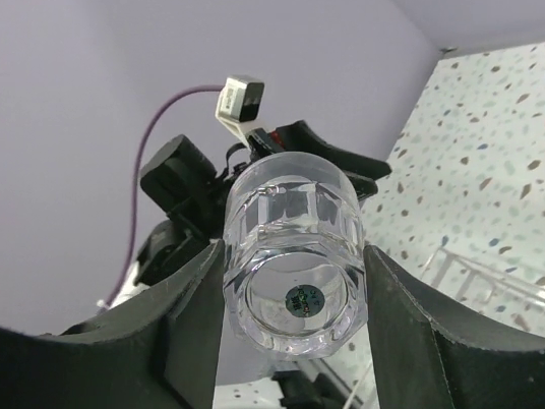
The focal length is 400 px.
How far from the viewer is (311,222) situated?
132 millimetres

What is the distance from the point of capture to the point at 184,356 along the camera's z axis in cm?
9.5

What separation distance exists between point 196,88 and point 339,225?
0.669 meters

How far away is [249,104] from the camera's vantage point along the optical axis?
1.294 ft

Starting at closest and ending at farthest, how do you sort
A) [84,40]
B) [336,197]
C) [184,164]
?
[336,197], [184,164], [84,40]

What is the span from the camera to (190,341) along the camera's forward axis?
100 mm

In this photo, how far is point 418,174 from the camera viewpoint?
0.787 m

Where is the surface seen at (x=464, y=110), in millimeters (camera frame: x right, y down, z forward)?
(377, -185, 760)

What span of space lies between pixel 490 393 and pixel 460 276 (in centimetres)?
62.3

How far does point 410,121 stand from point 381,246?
30.6 cm

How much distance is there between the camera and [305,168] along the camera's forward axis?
0.522ft

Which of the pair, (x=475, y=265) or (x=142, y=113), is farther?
(x=142, y=113)

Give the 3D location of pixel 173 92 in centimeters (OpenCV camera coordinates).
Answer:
(-17.8, -20.3, 73.6)

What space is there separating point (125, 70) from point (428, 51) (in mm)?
674

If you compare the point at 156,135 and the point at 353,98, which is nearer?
the point at 156,135

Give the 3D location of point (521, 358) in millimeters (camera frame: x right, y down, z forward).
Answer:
(28, 18, 43)

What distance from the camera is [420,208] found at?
0.741m

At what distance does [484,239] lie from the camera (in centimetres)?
60.0

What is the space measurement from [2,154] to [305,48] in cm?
57.0

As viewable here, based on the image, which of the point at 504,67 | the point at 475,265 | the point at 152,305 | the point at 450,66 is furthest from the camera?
the point at 450,66

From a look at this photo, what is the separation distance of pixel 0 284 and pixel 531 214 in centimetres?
85.2

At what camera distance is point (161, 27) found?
0.708 metres

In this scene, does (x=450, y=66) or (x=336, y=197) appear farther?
(x=450, y=66)
